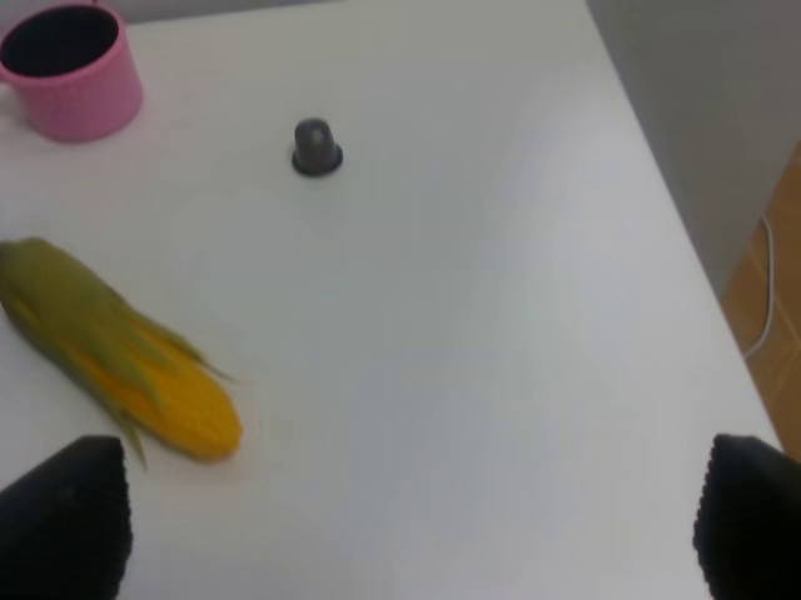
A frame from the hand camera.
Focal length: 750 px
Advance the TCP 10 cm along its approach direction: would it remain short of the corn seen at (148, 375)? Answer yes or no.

yes

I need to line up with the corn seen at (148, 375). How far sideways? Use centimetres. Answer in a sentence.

It comes to 13.8 cm to the left.

